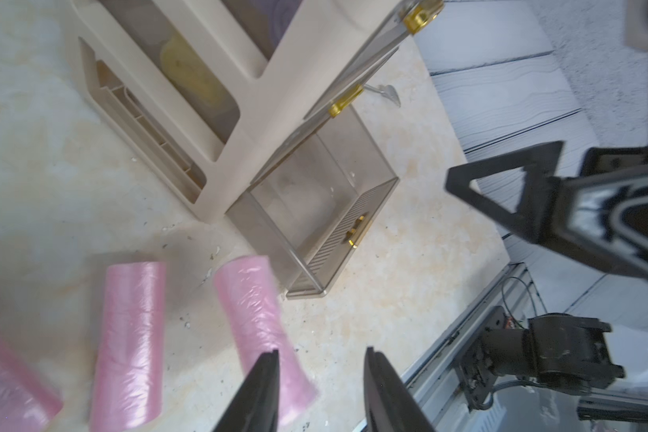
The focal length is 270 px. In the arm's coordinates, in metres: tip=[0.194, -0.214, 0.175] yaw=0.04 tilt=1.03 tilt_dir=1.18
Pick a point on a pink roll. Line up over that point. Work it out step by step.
Pink roll: pixel (127, 391)
Spot straight below the gripper: (200, 346)
Gap right in the image ≈ -0.045 m
Gap up in the image ≈ -0.023 m
Image right, in the arm's axes = (cos(yaw), sin(yaw)) = (cos(0.04), sin(0.04)) = (0.999, 0.040)
Image up, in the arm's axes = (-sin(yaw), cos(yaw)) = (-0.040, 0.999)
Move = gap right × image right + gap up × image up = -0.045 × (0.999, 0.040) + (-0.023) × (-0.040, 0.999) = (-0.044, -0.025) m
Goal = tip + move = (0.194, -0.214) + (-0.044, -0.025) = (0.150, -0.239) m
Length of the move = √((-0.044)² + (-0.025)²) = 0.051 m
Already lined up (within 0.02 m)? 0.051 ≥ 0.02, so no
